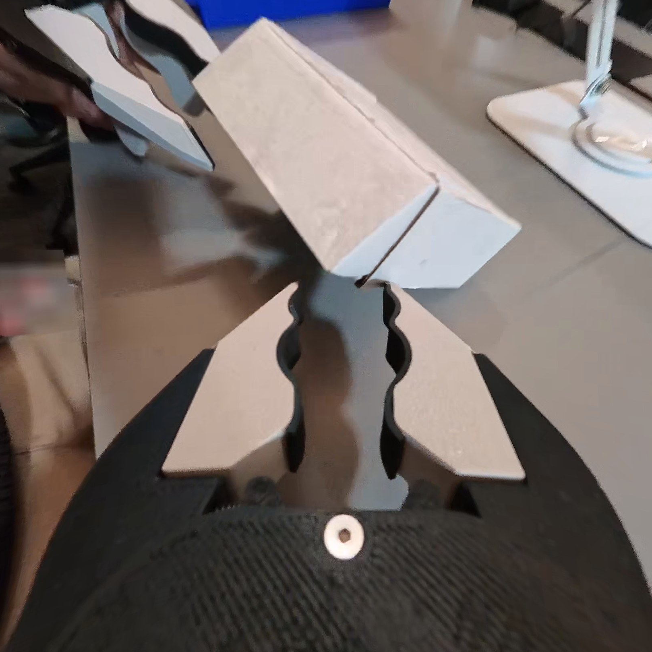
Prompt: Who's closer to the camera, the spot at (540,65) or the shut white mailer box at (323,160)?
Response: The shut white mailer box at (323,160)

Prompt: Which is farther out, the spot at (648,481) or the spot at (195,254)?
Response: The spot at (195,254)

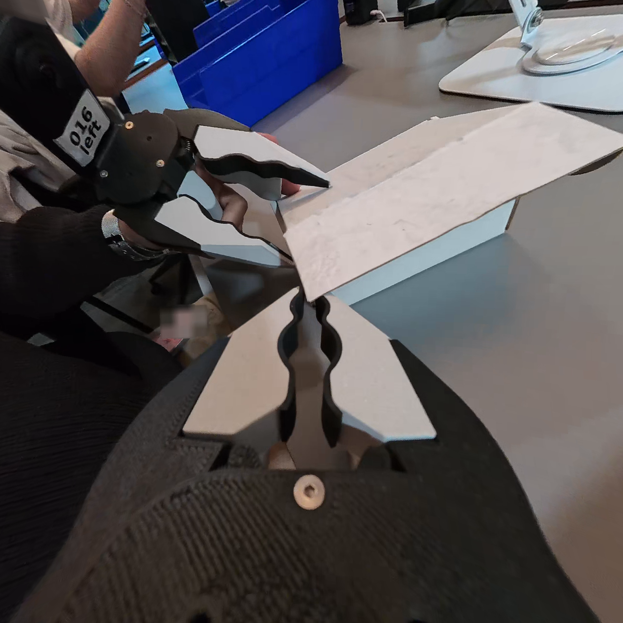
Prompt: Who's closer to the camera, the blue bin at (262,67) or the spot at (539,49)?
Response: The spot at (539,49)

Prompt: Which is farther out, the spot at (423,425) or the spot at (182,89)?
Response: The spot at (182,89)

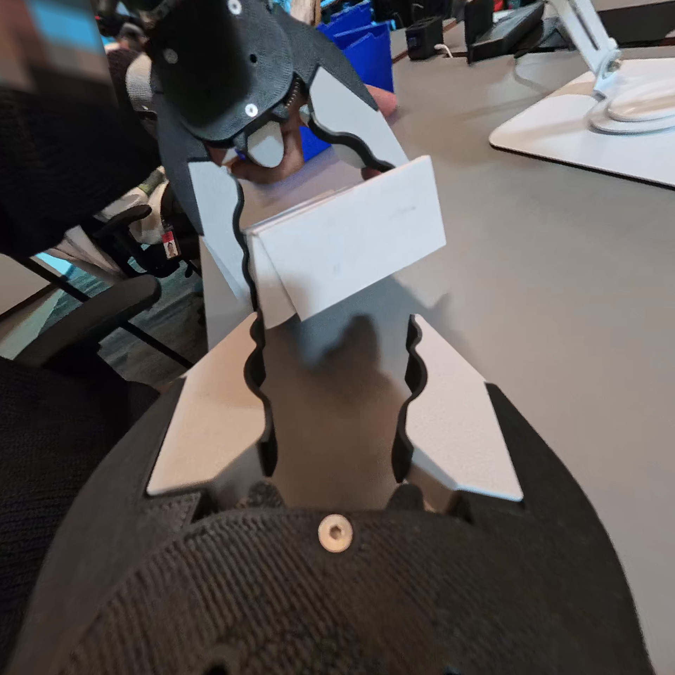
Prompt: Who's closer to the camera, the office chair at (109,299) or the spot at (609,214)?
Response: The spot at (609,214)

Prompt: Which is farther out, the spot at (137,358) or the grey table at (547,347)?
Response: The spot at (137,358)

